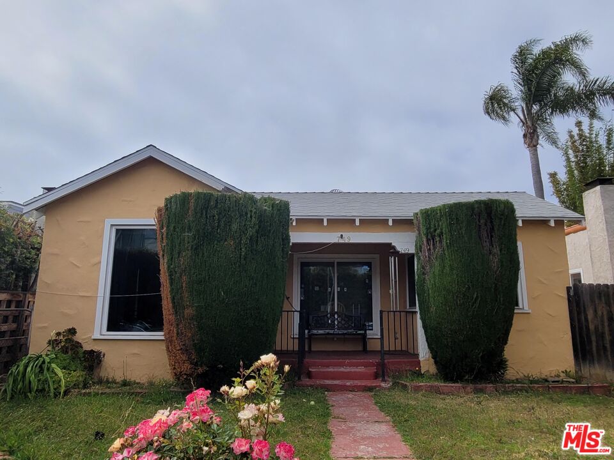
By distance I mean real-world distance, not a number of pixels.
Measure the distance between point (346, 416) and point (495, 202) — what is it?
3.94m

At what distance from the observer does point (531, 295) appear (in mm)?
7637

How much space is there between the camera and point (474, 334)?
6.21 meters

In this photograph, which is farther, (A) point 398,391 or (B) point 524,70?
(B) point 524,70

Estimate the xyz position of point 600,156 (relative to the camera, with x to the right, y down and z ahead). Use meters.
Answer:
(12.90, -3.25, 18.02)

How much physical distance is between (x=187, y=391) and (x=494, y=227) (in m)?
5.28

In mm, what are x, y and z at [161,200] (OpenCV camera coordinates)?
(-2609, -533, 7344)

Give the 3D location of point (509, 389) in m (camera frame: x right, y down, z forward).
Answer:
(3.13, 2.47, 6.33)

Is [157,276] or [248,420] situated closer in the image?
[248,420]

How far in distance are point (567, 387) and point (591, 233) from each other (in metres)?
5.03

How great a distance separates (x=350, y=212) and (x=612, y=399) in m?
5.00

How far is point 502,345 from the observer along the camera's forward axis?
639cm

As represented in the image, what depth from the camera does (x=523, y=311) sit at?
7.55 m

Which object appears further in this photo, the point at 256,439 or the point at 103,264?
the point at 103,264

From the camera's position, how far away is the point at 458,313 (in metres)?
6.25

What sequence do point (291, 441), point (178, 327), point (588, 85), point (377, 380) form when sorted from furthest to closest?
1. point (588, 85)
2. point (377, 380)
3. point (178, 327)
4. point (291, 441)

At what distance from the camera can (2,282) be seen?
28.0 feet

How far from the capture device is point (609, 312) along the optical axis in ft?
22.8

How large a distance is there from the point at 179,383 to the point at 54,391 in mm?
1704

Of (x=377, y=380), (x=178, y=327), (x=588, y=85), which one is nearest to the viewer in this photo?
(x=178, y=327)

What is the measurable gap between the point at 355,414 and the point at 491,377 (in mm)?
2671

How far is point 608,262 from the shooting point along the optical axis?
933 centimetres

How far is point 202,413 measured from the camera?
211 cm
